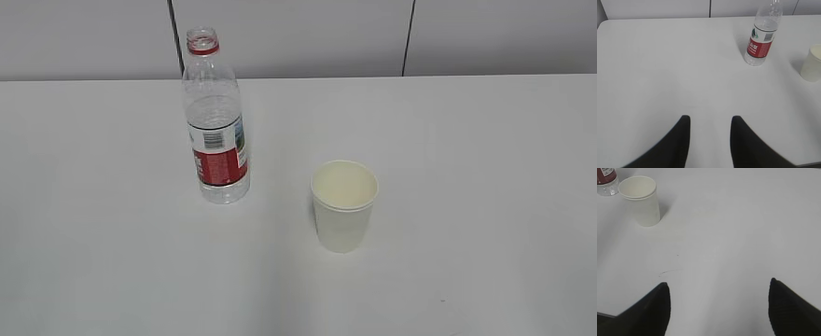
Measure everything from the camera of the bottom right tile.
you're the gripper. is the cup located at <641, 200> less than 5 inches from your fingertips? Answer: no
